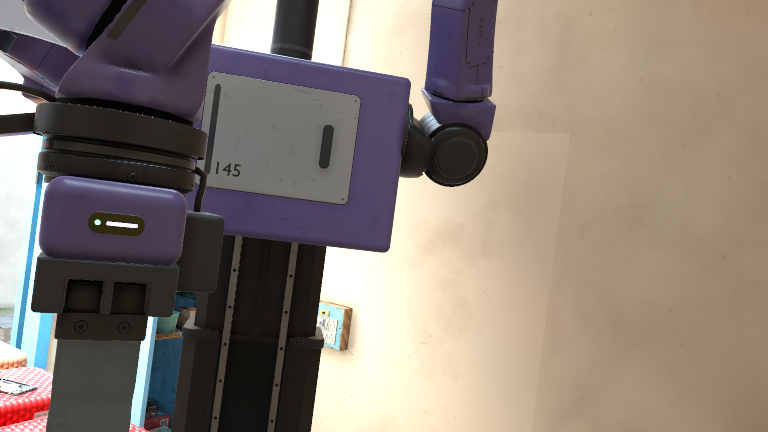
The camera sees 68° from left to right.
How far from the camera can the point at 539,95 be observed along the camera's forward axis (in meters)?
1.953

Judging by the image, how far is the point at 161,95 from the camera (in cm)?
23.6

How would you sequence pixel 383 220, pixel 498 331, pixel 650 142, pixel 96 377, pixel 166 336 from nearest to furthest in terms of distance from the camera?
1. pixel 96 377
2. pixel 383 220
3. pixel 650 142
4. pixel 498 331
5. pixel 166 336

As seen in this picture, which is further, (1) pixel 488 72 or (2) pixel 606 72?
(2) pixel 606 72

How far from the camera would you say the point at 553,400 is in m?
1.852

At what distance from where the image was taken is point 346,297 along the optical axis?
2.347 m

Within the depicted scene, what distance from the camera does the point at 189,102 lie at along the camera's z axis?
24.5cm

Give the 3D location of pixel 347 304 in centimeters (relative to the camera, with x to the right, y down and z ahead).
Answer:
(-14.9, 36.1, 234.1)

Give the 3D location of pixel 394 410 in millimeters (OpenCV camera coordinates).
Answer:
(40, 739, 2181)

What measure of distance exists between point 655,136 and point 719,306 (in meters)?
0.525

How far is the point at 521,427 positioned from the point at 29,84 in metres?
1.737

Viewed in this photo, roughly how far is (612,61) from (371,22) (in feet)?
3.295

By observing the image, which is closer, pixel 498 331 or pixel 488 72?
pixel 488 72

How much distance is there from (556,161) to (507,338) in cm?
61.9

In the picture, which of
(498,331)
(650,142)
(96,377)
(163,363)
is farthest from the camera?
(163,363)

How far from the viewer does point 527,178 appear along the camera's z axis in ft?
6.413

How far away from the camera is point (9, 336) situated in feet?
11.832

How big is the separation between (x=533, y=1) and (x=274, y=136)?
1544 mm

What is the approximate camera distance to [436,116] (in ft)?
2.613

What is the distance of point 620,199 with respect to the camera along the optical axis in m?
1.783

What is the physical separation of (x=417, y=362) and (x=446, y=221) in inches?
21.15

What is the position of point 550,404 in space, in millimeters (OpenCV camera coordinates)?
(539, 610, 1856)

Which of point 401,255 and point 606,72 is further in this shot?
point 401,255
